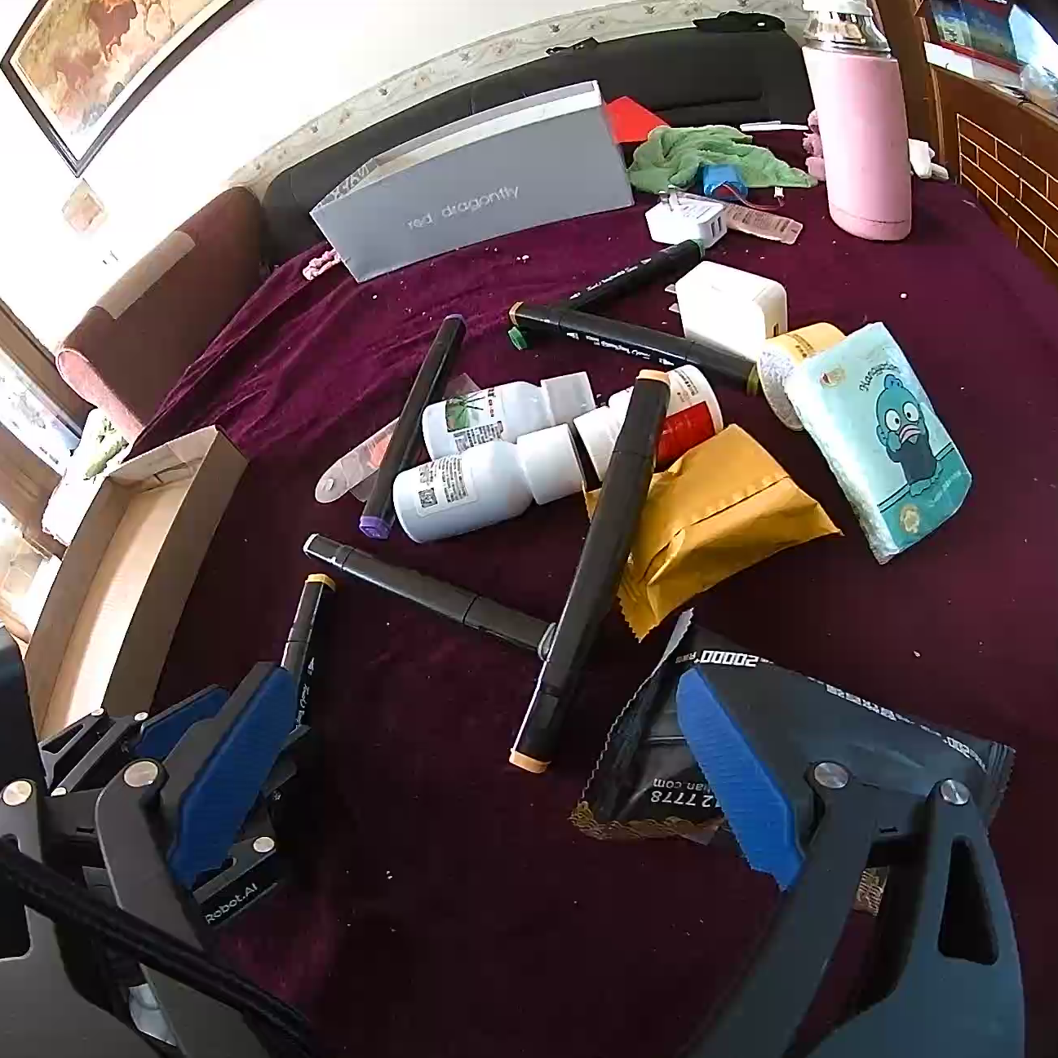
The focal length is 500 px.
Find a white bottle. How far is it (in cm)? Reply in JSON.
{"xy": [505, 411], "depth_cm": 21.4}
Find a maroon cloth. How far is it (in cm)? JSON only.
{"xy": [459, 923], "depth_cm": 13.0}
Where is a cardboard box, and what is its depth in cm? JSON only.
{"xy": [101, 639], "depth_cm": 30.3}
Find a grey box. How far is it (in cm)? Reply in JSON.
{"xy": [532, 161], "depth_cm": 31.8}
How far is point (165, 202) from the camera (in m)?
1.464
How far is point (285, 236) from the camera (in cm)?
136.1
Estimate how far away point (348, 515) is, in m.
0.261
